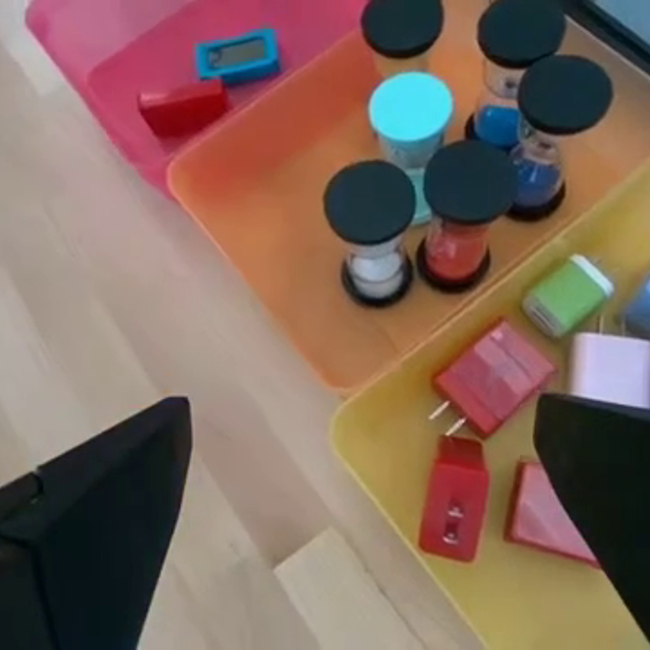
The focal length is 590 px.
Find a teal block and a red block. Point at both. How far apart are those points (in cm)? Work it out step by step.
Teal block: pixel (235, 53), depth ≈ 44.8 cm
Red block: pixel (179, 109), depth ≈ 42.1 cm
Difference across the image ≈ 6.4 cm
Depth difference = 44.8 - 42.1 = 2.7 cm
Total distance = √(difference across the image² + depth difference²) = √(6.4² + 2.7²) = 6.9 cm
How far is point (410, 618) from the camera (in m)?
0.324
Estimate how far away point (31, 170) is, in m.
0.459
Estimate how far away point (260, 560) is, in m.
0.345
